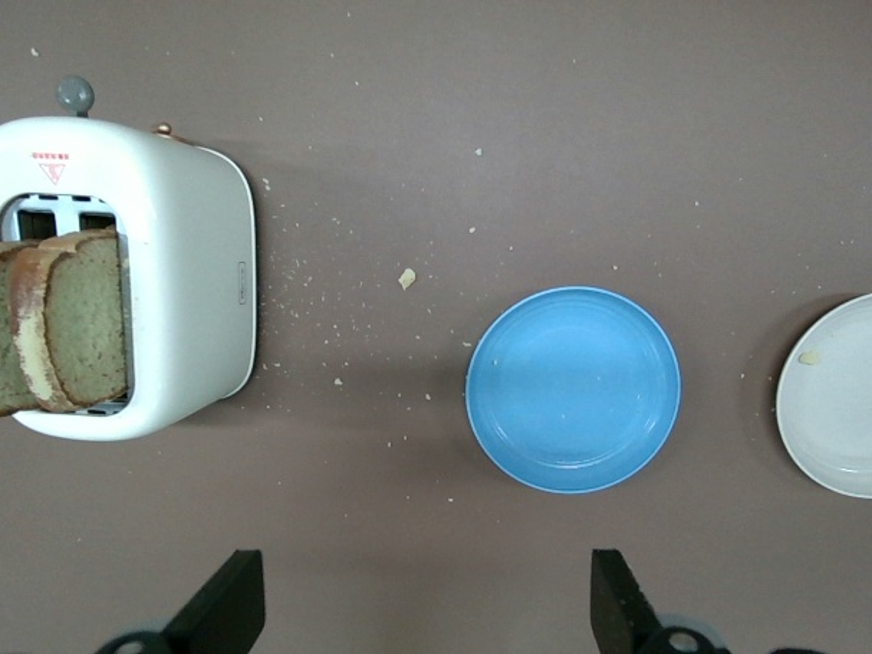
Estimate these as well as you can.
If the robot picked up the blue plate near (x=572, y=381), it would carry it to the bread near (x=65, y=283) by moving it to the left in the frame.
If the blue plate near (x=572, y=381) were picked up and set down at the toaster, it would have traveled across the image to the left.
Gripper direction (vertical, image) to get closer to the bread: up.
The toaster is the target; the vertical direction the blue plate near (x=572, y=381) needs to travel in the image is up.
